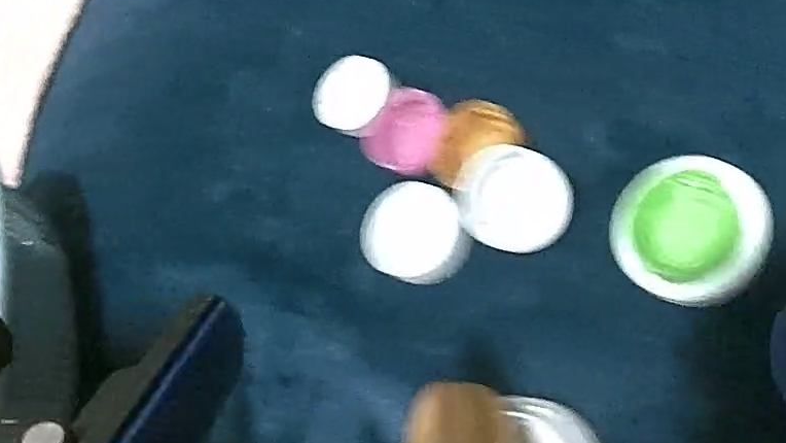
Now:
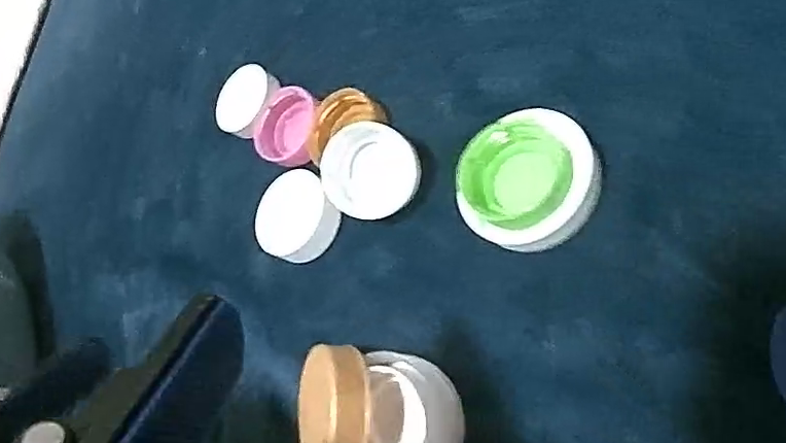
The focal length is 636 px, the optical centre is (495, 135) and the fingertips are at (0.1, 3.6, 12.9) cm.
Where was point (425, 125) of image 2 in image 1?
[572, 154]
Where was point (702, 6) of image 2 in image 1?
out of view
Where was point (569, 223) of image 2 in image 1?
[737, 281]
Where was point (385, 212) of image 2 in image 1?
[529, 245]
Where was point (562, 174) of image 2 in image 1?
[732, 230]
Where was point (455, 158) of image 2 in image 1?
[610, 196]
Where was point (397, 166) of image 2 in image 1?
[545, 197]
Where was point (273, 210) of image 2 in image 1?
[384, 222]
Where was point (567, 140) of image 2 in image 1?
[739, 195]
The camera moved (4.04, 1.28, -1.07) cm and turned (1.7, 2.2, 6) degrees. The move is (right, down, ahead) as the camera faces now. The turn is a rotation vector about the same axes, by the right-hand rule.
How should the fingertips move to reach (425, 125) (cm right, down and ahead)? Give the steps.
In image 1: (572, 154)
Lens distortion: small
Corrected for the turn = (572, 154) rotated by (-1.7, -2.2, -6) degrees = (550, 166)
Shift in x = 550 − 425 = 125 px
Pixels from centre = 550 − 495 = 55 px
Depth = (focal length × move right − pixels from centre × move ahead) / shift = (636 × 4.04 − 55 × (-1.07)) / 125 = (2569.44 − (-58.85)) / 125 = 2628.29 / 125 = 21.0 cm
Right of the camera = (x − centre x) × depth / focal length = (425 − 495) × 21.0 / 636 = -2.3 cm
Down from the camera = (y − centre y) × depth / focal length = (125 − 135) × 21.0 / 636 = -0.3 cm
Offset = (right, down, depth) − fingertips = (-2.3, -0.3, 21.0) − (0.1, 3.6, 12.9) = (-2.4, -3.9, 8.1) cm
Between the fingers? no
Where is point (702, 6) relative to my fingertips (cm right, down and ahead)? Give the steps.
In image 1: out of view, so can't triangulate
Estimated depth ≈ 17.6 cm
Right of the camera ≈ 6.0 cm
Down from the camera ≈ -3.7 cm
Offset = (right, down, depth) − fingertips = (6.0, -3.7, 17.6) − (0.1, 3.6, 12.9) = (5.9, -7.3, 4.7) cm
Between the fingers? no
